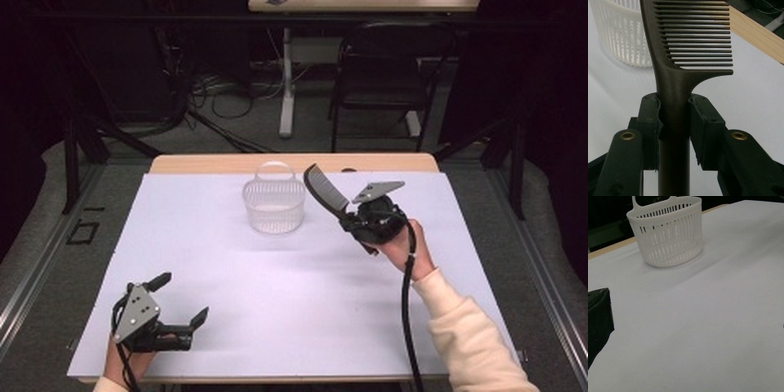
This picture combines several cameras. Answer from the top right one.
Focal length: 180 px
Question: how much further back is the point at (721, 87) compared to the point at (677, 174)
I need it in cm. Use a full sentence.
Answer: The additional distance from the camera to the point at (721, 87), beyond the point at (677, 174), is 17 centimetres.

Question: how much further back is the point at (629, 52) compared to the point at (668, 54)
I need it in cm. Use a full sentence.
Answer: The additional distance from the camera to the point at (629, 52), beyond the point at (668, 54), is 12 centimetres.

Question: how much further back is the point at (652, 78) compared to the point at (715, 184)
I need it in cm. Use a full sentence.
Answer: The additional distance from the camera to the point at (652, 78), beyond the point at (715, 184), is 5 centimetres.

